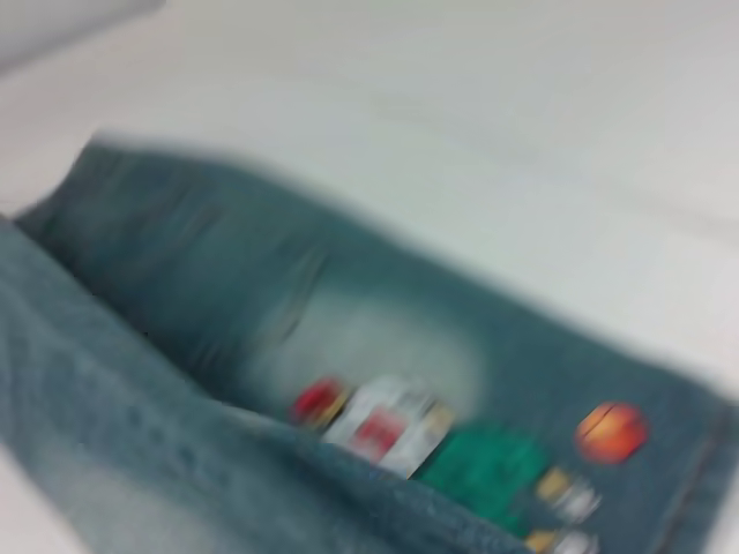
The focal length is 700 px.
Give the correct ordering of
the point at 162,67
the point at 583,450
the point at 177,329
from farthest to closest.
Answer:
1. the point at 162,67
2. the point at 177,329
3. the point at 583,450

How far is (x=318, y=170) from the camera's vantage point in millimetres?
532

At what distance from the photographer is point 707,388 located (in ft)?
1.083

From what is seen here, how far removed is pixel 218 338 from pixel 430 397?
5.27 inches

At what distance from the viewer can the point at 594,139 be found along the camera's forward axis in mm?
500

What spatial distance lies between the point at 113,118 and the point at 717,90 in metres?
0.512

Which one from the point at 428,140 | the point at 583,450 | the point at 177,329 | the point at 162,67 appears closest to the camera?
the point at 583,450

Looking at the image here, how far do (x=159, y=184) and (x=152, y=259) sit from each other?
8.7 cm

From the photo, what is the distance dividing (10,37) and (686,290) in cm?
74.1

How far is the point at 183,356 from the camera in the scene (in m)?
0.402

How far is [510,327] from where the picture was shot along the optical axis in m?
0.377

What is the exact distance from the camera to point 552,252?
41.9cm

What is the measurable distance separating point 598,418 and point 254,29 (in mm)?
587

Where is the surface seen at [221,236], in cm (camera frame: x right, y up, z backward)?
(-10.7, 2.9, -47.8)

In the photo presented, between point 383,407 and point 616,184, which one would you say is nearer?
point 383,407

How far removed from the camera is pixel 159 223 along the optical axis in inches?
19.54

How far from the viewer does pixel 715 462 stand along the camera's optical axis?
301mm

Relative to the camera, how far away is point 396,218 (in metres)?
0.469

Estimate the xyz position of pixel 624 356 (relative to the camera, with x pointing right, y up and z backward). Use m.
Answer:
(0.123, -0.039, -0.351)

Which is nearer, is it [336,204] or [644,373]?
[644,373]

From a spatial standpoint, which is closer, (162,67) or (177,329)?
(177,329)

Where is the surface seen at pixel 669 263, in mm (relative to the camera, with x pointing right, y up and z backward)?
(164, 8, -397)

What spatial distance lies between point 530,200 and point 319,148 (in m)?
0.183
